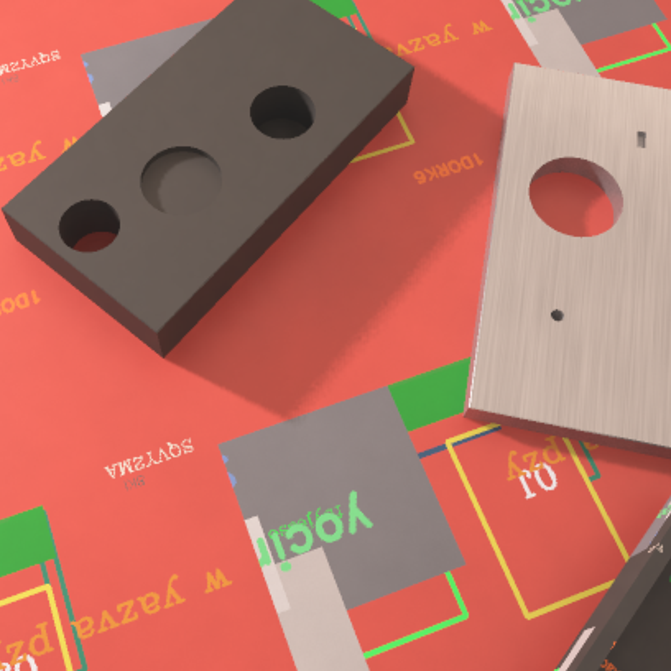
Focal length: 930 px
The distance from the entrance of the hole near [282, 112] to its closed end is 1.0 inches.
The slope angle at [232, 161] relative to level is 0°.
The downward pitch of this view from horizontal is 66°.
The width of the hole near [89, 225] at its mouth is 1.1 inches.
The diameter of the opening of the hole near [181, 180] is 1.5 inches.
